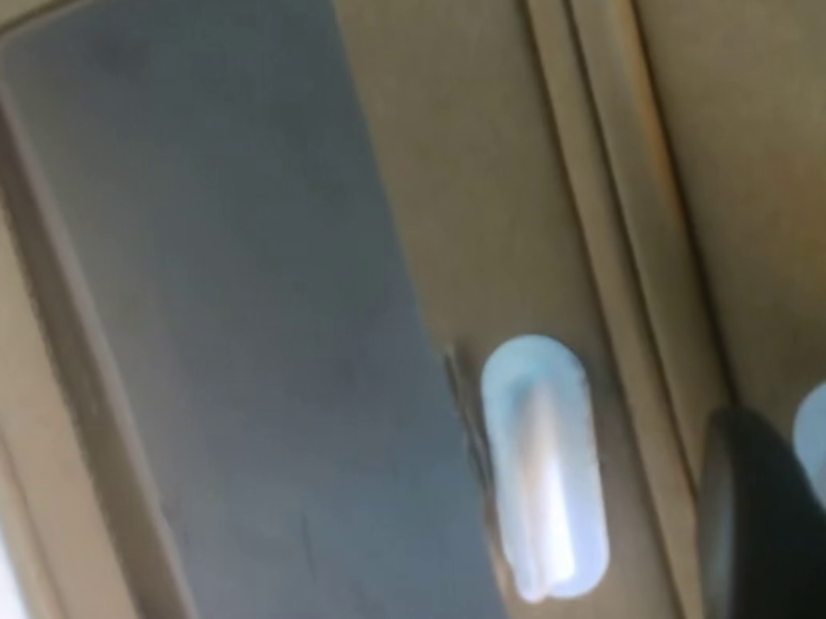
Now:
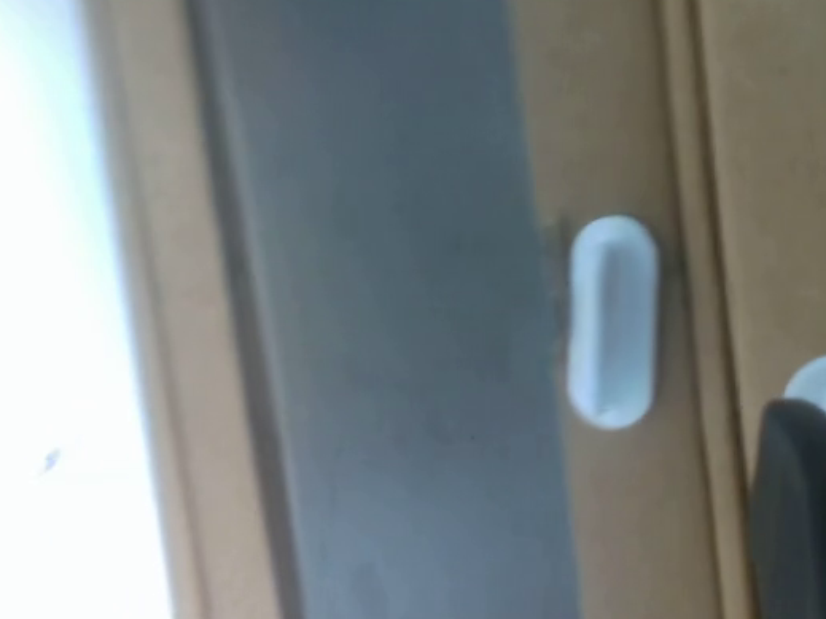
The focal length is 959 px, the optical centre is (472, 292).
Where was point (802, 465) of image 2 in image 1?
on the gripper
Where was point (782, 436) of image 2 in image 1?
on the gripper
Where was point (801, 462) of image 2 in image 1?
on the gripper
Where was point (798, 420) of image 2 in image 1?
on the gripper
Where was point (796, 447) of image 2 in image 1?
on the gripper
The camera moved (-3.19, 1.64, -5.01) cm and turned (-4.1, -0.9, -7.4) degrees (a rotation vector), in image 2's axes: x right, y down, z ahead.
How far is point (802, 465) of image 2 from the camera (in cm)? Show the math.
In image 1: it moves with the camera, so can't triangulate
Depth ≈ 9.5 cm
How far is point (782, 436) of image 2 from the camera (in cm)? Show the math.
In image 1: it moves with the camera, so can't triangulate
Depth ≈ 10.8 cm
